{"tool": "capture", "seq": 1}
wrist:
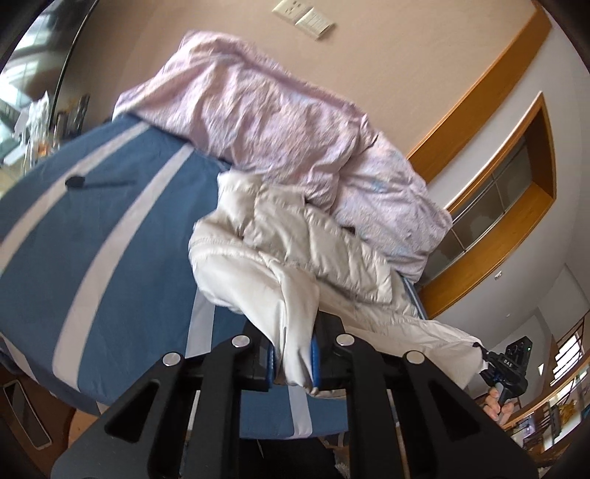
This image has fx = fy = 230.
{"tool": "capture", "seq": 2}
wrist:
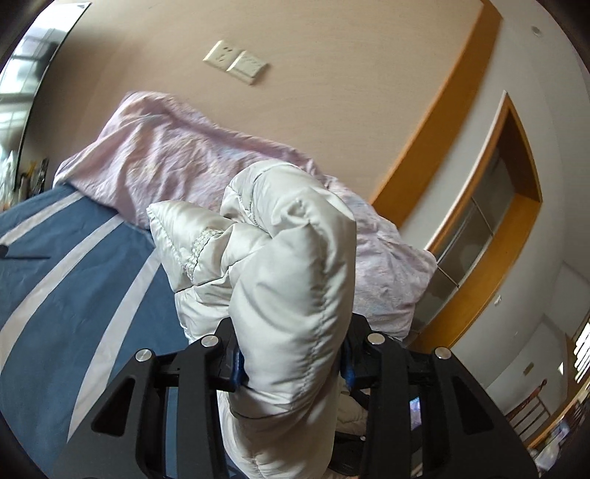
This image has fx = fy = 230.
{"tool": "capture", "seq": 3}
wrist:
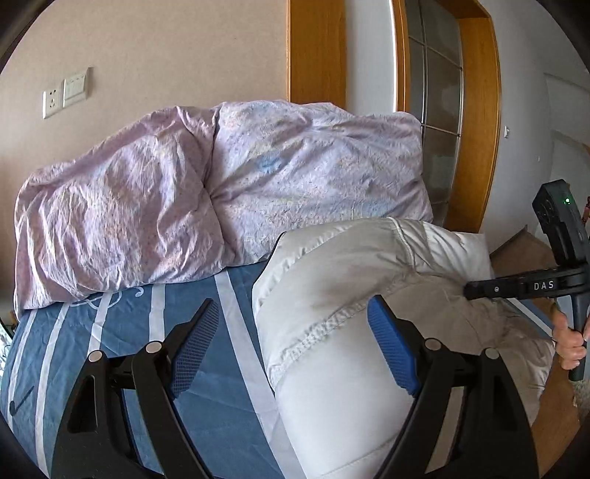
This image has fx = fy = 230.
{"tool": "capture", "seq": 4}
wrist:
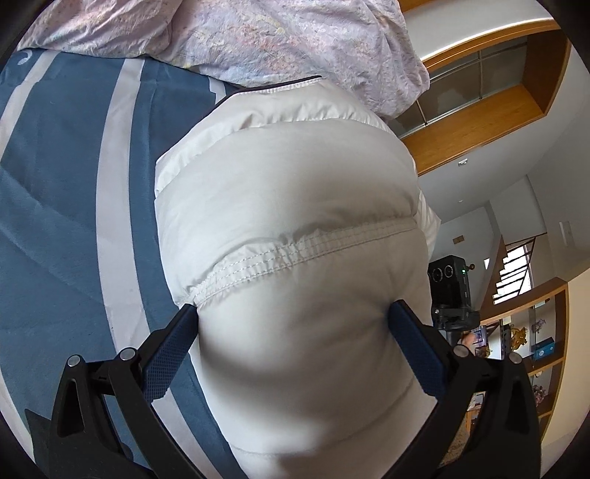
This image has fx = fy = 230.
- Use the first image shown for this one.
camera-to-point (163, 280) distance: 231 millimeters
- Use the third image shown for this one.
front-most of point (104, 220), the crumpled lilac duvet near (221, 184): Point (104, 220)
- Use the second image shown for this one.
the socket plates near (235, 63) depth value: 478 millimeters
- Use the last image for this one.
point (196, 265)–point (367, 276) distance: 80 millimeters
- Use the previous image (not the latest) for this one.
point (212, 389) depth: 222 millimeters
